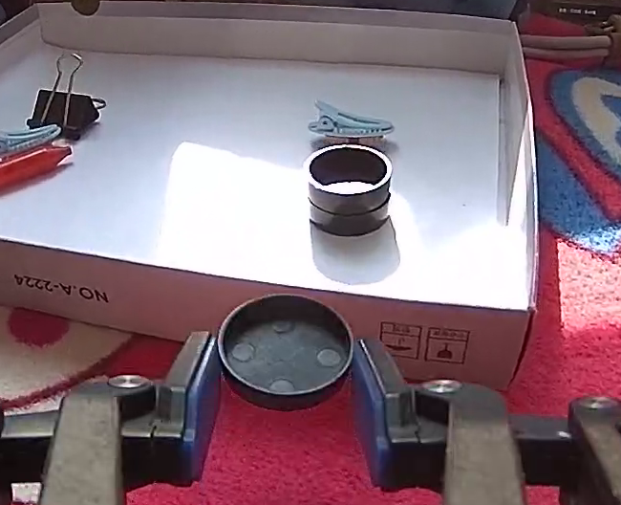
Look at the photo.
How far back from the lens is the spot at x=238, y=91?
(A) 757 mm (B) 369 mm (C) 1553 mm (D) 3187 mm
B
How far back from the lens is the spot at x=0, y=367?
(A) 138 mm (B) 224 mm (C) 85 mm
B
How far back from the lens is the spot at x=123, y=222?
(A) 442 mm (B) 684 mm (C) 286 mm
C
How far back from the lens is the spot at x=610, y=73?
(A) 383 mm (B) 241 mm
A
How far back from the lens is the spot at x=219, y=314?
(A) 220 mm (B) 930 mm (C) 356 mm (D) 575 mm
A
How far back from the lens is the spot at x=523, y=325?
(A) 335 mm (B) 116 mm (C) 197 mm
C
